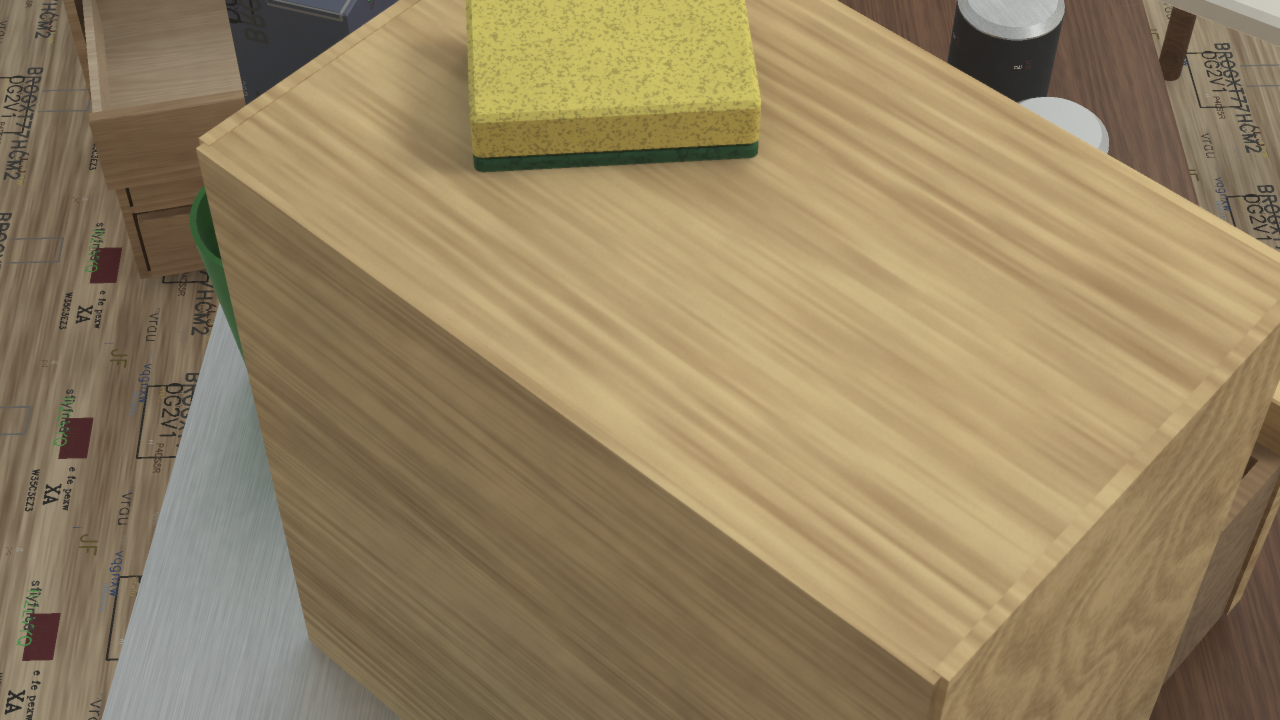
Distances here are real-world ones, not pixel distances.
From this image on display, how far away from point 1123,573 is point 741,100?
0.652 ft

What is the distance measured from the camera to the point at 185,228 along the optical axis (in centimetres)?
214.1

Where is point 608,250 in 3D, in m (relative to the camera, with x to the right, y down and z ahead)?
(-0.010, -0.036, 0.678)

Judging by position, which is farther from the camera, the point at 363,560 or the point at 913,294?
the point at 363,560

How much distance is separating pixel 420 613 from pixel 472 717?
5.9cm

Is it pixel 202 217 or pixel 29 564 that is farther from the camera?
pixel 29 564

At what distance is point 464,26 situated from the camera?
74.5cm

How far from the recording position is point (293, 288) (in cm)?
72.1

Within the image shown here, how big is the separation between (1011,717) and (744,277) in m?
0.17

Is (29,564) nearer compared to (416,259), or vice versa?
(416,259)

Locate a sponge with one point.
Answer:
(610, 83)

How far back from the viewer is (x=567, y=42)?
0.70m

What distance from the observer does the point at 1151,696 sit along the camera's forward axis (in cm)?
86.0

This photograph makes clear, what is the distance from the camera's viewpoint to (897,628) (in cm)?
58.7

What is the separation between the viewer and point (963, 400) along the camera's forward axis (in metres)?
0.64

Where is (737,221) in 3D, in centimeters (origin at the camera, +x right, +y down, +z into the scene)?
(3.2, -4.6, 68.6)

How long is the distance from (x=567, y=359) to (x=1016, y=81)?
46.6cm

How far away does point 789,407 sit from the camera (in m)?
0.64
